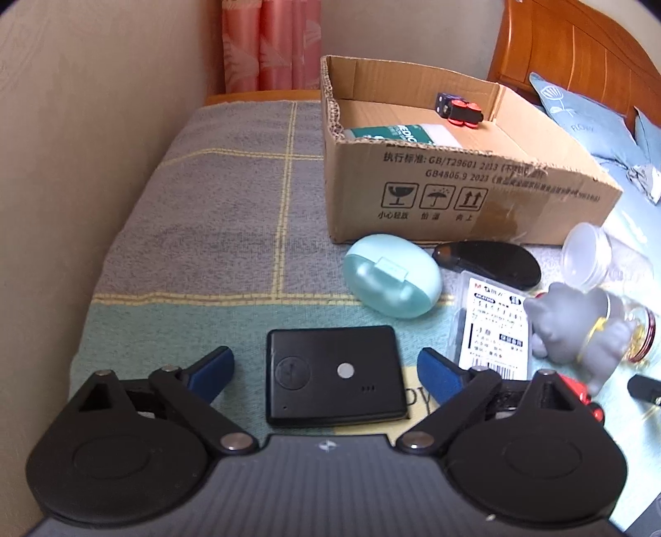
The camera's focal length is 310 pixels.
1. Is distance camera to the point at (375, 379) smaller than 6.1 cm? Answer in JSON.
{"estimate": false}
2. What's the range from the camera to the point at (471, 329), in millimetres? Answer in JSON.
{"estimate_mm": 159}
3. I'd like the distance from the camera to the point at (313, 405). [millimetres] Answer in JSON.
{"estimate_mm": 134}
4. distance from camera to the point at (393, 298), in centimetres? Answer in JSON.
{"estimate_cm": 16.3}
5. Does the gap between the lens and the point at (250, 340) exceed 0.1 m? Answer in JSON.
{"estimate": true}
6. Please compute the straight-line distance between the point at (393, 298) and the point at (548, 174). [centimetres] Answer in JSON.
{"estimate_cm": 13.6}
